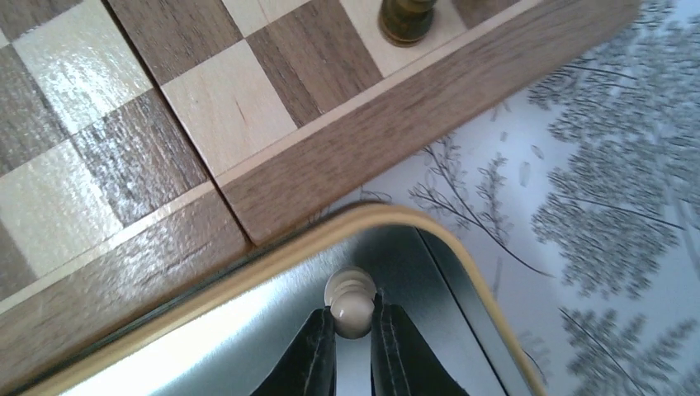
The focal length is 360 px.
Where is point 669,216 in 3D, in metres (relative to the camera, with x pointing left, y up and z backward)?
(-0.125, -0.006, -0.137)

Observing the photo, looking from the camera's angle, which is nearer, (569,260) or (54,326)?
(54,326)

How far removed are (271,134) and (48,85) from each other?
2.59 inches

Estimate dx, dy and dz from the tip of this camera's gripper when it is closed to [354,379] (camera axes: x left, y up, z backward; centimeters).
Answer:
(0.1, -3.2, -3.4)

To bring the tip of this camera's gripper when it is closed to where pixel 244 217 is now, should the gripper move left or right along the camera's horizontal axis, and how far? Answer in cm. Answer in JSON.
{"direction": "left", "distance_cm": 3.4}

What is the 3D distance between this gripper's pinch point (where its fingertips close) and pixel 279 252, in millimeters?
35

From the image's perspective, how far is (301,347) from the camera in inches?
2.73

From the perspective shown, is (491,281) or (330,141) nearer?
(330,141)

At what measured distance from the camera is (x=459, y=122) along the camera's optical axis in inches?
4.26

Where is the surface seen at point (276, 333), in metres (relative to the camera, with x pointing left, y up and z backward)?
(0.027, -0.047, -0.124)

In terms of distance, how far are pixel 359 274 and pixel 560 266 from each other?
0.084m

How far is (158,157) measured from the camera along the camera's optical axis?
0.103 meters

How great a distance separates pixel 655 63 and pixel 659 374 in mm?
122

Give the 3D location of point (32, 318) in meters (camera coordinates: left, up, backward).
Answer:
(0.094, -0.035, -0.104)

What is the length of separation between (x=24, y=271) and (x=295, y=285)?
8.0cm

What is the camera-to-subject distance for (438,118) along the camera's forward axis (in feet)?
0.352

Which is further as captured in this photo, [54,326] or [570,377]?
[570,377]

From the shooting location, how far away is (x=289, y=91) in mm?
105

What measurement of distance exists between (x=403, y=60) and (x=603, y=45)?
88 mm

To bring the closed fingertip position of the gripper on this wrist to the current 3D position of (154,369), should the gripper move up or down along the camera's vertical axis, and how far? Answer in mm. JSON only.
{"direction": "down", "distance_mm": 25}

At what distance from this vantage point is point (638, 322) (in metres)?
0.138

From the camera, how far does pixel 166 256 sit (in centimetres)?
10.4

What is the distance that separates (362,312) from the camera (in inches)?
3.60

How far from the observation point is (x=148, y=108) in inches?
4.05
